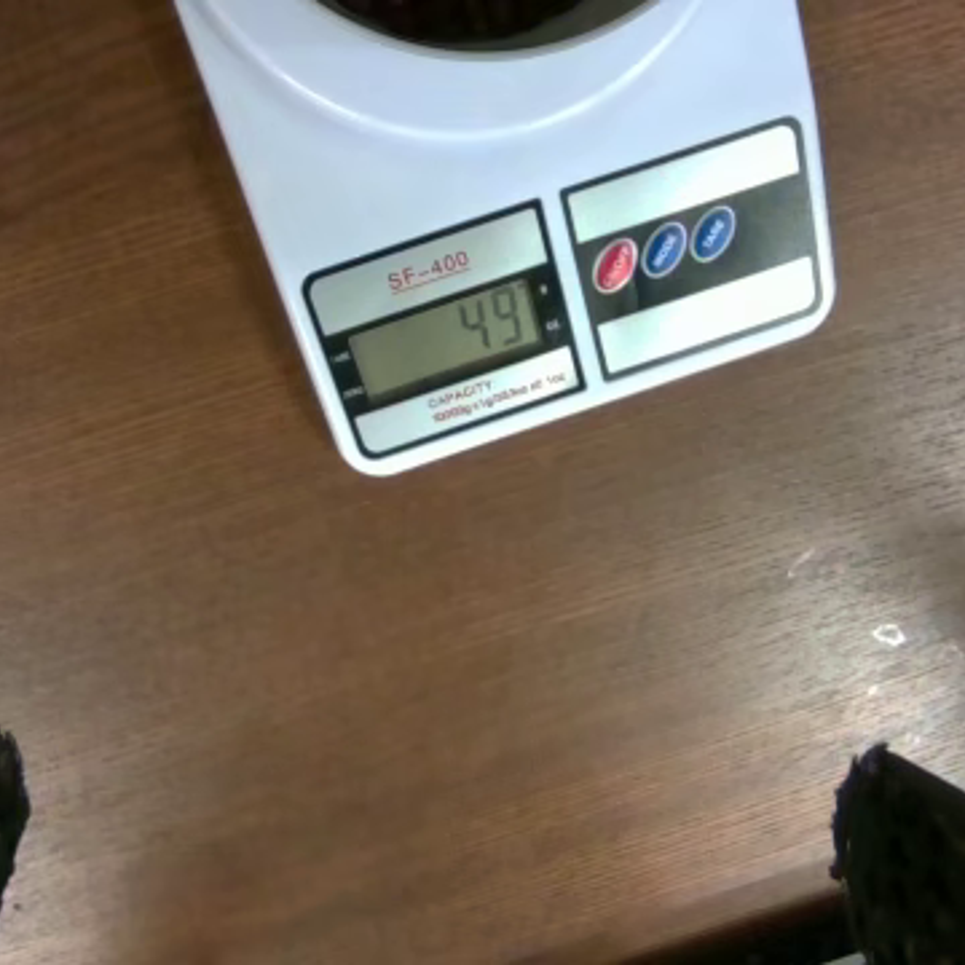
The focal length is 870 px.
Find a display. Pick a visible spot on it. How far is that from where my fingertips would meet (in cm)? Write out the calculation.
Where the fingertips would meet: pixel (436, 791), depth ≈ 9.5 cm
Display: pixel (473, 331), depth ≈ 24.4 cm
Forward = object depth - fingertip depth = 24.4 - 9.5 = 14.9 cm
Right of the fingertips ≈ 0.9 cm
Down from the fingertips ≈ -7.6 cm
Distance = √(forward² + right² + down²) = √(14.9² + 0.9² + (-7.6)²) = 16.8 cm
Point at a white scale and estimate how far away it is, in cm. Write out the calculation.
Pixel: (537, 205)
Edges: (265, 244), (806, 63)
Apparent span = √((806 - 265)² + (244 - 63)²) = 570 px
Physical span ≈ 15.2 cm
Distance = focal length × physical span / apparent span = 870 × 15.2 / 570 = 23.2 cm
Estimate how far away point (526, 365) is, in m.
0.250
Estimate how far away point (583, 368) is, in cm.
25.2
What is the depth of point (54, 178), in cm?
24.1
